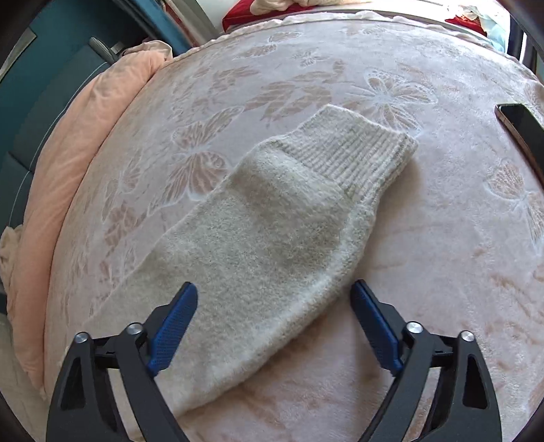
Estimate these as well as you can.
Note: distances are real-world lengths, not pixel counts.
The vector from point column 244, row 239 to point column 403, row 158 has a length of 12.5 cm.
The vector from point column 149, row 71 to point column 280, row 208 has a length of 106.0 cm.
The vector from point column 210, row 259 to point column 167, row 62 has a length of 97.9 cm.
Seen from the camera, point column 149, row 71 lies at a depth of 69.0 cm.
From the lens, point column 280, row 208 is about 14.1 cm away.
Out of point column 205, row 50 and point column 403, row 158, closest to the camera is point column 403, row 158.
